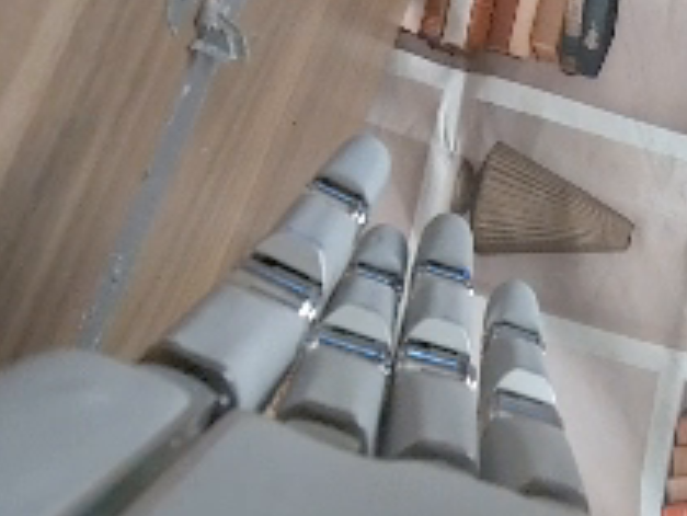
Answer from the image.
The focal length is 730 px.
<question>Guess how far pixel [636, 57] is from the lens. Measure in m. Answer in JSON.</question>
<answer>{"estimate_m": 0.525}</answer>
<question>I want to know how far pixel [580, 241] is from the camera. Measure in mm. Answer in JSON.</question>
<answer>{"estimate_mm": 517}</answer>
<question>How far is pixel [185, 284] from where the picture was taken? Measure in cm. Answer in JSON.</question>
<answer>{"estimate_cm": 33.4}</answer>
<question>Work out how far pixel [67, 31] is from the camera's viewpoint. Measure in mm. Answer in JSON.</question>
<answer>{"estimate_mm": 206}</answer>
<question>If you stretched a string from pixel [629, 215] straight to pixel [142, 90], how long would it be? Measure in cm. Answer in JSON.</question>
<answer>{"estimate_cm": 37.9}</answer>
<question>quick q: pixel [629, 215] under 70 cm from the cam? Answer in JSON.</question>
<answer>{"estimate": true}</answer>
